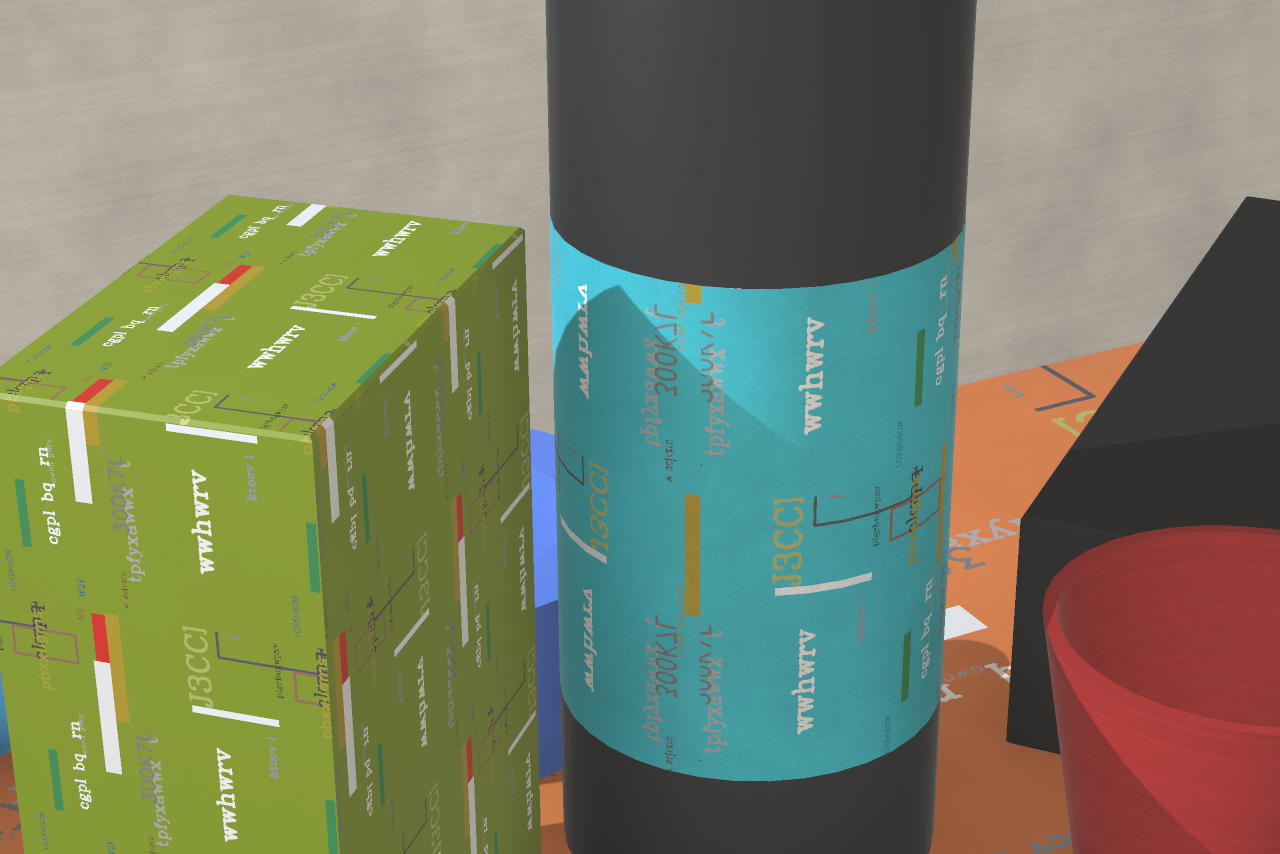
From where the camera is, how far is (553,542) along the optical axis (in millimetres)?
678

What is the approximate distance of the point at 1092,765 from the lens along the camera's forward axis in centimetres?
53.5

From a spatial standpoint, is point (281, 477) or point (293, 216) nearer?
point (281, 477)

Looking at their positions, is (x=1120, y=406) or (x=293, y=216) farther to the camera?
(x=1120, y=406)

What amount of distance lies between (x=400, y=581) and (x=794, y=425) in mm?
95

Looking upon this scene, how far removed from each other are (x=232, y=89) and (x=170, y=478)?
587 mm

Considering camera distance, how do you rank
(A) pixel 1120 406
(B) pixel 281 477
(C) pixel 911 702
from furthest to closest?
(A) pixel 1120 406
(C) pixel 911 702
(B) pixel 281 477

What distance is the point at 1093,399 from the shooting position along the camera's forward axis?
0.827 m

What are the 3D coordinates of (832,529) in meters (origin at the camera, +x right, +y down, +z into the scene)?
(0.040, 0.021, 0.533)

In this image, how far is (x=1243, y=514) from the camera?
61.5 cm

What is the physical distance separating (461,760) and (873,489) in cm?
10.2

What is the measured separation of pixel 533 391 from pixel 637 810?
560 mm

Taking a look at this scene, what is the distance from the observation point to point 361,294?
1.565 feet

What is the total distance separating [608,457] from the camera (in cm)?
53.8

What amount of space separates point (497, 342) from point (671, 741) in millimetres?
107

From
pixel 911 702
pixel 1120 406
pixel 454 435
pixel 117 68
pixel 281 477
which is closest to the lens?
pixel 281 477

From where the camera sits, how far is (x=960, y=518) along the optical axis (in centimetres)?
75.3

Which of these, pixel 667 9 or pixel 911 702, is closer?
pixel 667 9

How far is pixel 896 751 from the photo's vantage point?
568mm

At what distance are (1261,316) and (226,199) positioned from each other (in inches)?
12.94

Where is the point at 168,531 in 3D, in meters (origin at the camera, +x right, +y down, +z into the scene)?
(-0.080, 0.018, 0.438)

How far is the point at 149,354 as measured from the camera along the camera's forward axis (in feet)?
1.485

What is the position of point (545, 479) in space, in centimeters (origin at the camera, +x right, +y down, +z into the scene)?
(-2.5, 1.4, 67.3)
